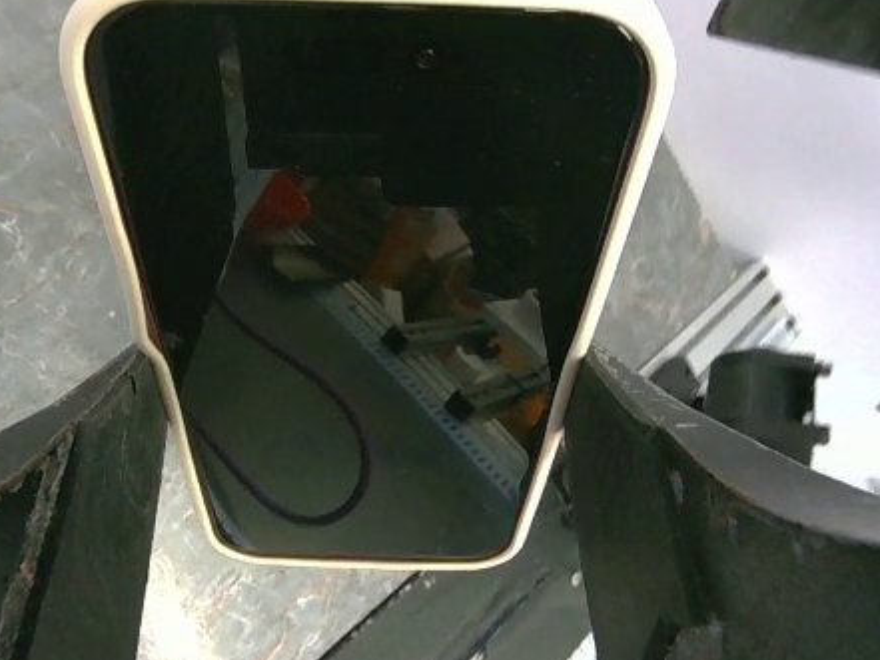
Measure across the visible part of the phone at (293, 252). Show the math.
Physical span ≈ 7.5 cm
Opposite edges: (115, 248), (617, 262)
Apparent span = sqrt((617 - 115)^2 + (262 - 248)^2) = 502 px
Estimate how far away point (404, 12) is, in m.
0.09
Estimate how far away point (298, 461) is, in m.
0.16
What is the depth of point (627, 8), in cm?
9.1
